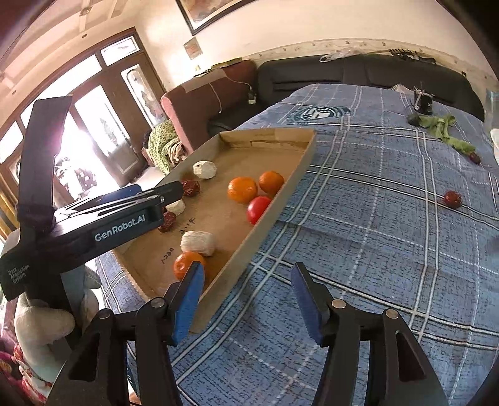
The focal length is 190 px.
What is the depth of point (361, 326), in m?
0.061
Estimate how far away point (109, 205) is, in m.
0.106
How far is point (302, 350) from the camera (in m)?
0.114
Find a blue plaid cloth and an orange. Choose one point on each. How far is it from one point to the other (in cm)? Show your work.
Blue plaid cloth: at (366, 219), depth: about 17.2 cm
Orange: at (243, 189), depth: about 21.8 cm
Offset across the image: about 13.3 cm
Depth offset = 21.8 - 17.2 = 4.6 cm
Straight-line distance = sqrt(offset across the image^2 + depth offset^2) = sqrt(13.3^2 + 4.6^2) = 14.1 cm
